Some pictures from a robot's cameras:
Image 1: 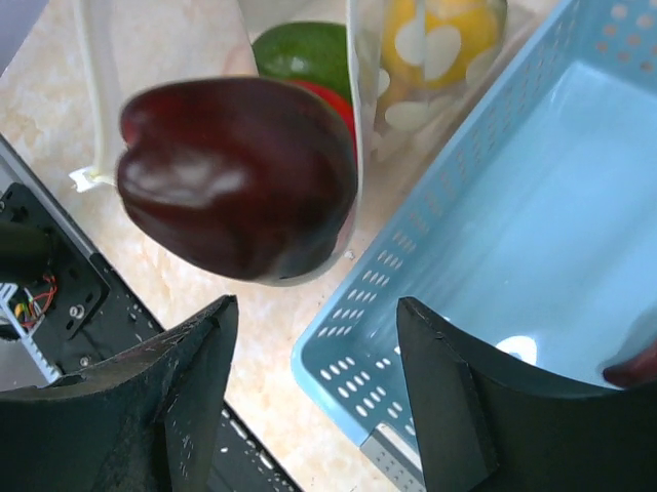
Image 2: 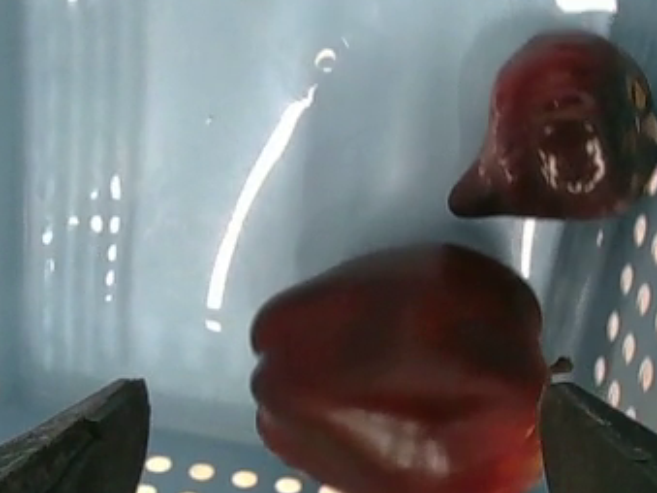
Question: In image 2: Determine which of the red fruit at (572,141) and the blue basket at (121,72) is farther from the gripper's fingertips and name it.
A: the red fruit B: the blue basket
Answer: B

